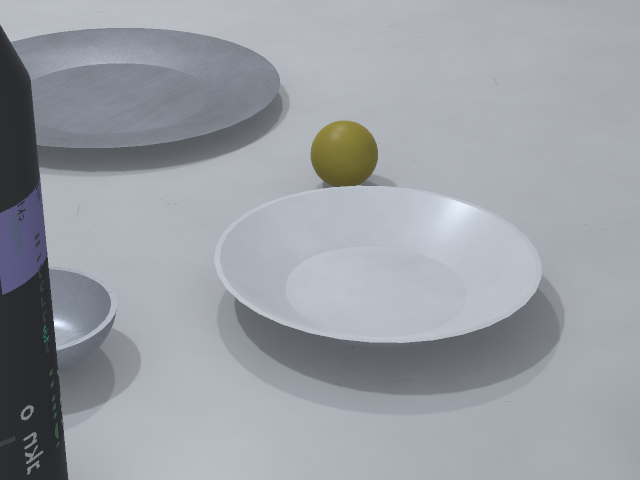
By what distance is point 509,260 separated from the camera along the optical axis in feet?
2.208

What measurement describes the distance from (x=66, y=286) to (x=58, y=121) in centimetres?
26.3

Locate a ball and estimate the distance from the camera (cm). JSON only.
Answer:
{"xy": [344, 154], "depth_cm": 76.4}

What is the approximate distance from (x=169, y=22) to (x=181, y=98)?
0.193 meters

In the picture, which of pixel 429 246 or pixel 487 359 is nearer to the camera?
pixel 487 359

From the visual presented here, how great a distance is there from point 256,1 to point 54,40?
0.224 meters

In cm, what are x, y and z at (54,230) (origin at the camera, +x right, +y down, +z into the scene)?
(-15.6, -0.6, 73.2)

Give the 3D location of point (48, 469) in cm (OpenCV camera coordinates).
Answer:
(-10.5, 8.9, 48.0)

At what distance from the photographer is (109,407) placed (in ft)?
1.890

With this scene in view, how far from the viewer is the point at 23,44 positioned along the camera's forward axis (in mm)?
979

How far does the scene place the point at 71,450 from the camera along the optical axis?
54.7 cm

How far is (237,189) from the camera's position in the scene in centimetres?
78.6

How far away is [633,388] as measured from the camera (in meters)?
0.598

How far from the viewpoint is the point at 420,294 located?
0.666 metres

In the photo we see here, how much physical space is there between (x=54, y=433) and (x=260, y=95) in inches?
17.88

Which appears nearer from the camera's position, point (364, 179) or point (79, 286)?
point (79, 286)

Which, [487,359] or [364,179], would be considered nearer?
[487,359]

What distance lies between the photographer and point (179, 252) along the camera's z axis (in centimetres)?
71.1
